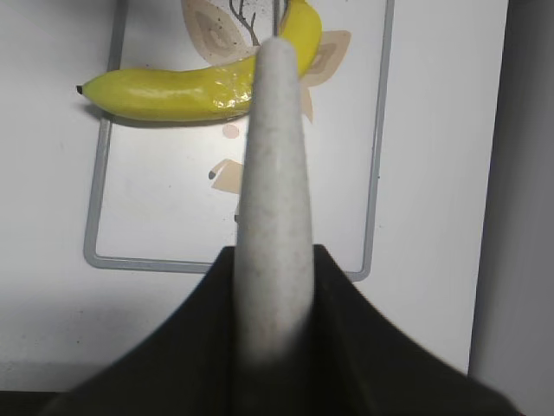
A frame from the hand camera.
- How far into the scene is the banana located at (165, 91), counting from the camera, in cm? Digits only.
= 28.5
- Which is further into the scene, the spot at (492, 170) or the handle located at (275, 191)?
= spot at (492, 170)
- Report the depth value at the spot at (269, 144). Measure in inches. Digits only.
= 4.0
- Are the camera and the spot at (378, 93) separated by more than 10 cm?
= yes
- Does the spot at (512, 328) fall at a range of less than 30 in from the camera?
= yes
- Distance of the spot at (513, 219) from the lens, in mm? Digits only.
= 386
